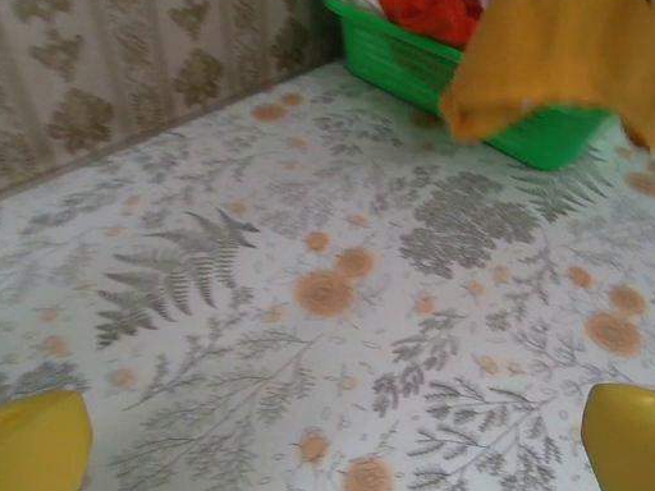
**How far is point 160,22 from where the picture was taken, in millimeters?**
498

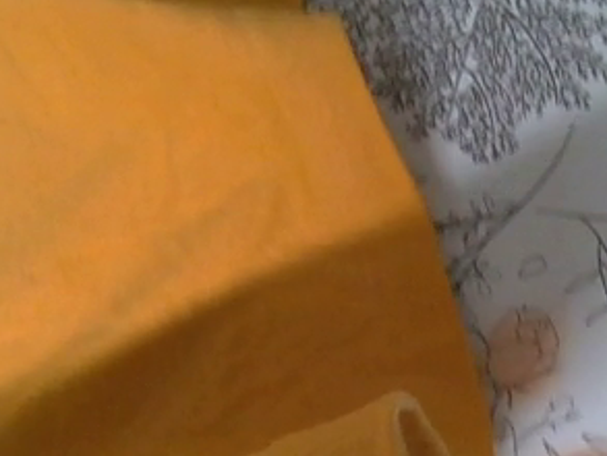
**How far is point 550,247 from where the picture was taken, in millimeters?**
186

